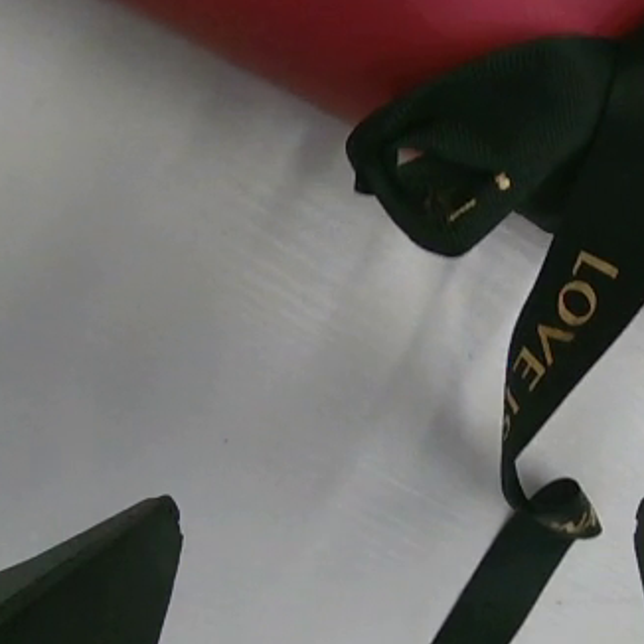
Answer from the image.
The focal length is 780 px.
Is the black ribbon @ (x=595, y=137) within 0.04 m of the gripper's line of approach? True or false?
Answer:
false
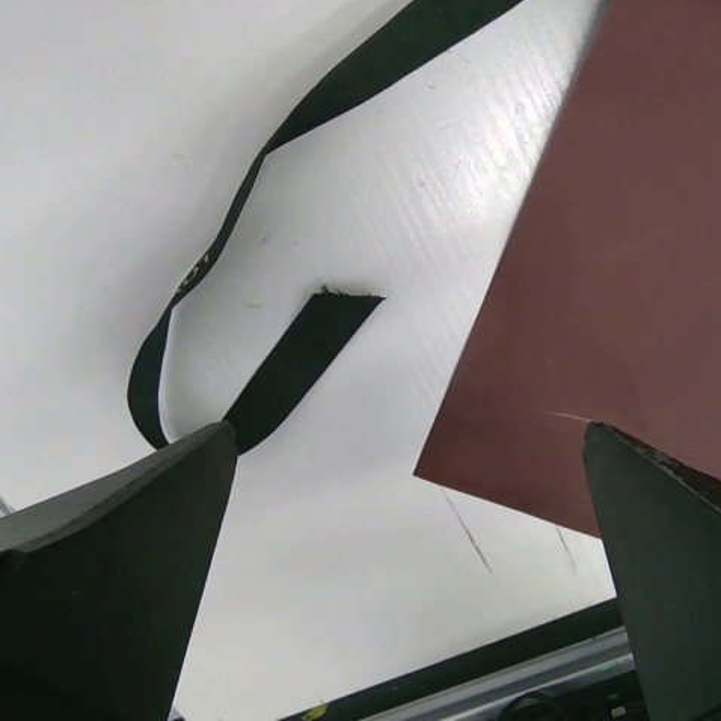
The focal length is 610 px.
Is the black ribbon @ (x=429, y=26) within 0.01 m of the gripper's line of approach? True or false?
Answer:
false
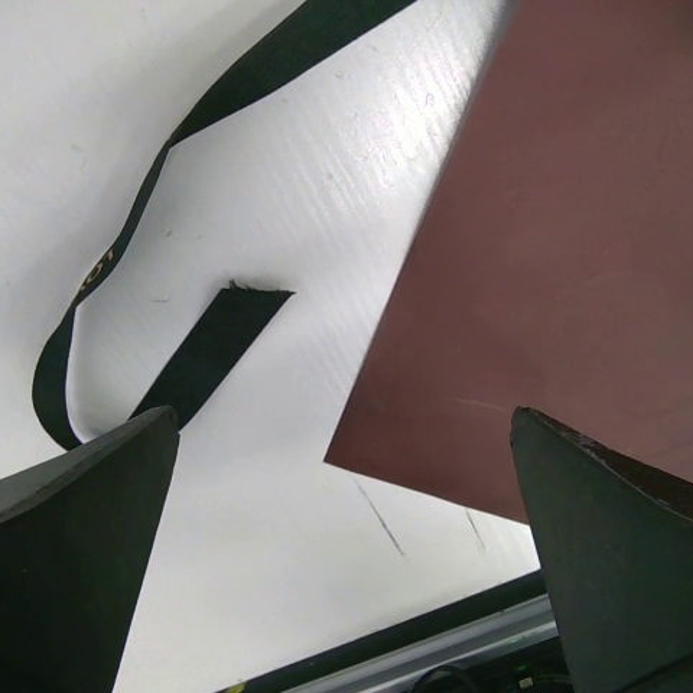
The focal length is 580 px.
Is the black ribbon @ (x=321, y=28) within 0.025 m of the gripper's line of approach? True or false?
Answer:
false
